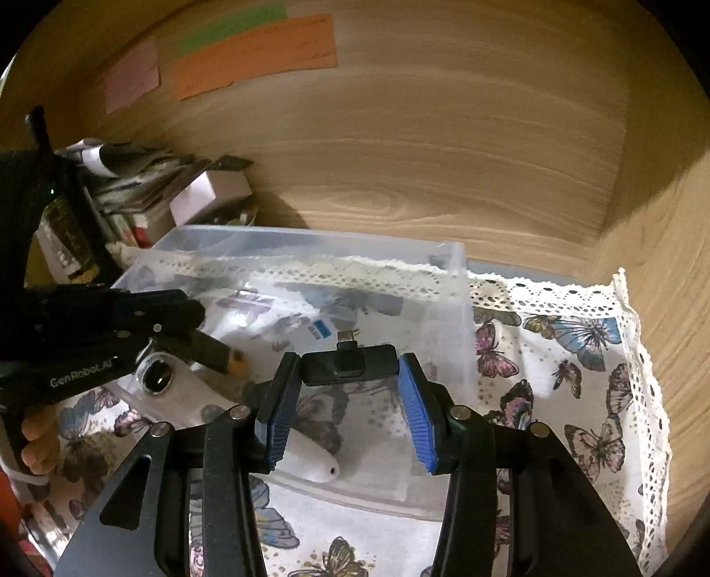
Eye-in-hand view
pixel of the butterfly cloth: [573, 373]
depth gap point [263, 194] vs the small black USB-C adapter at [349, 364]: 18.6 cm
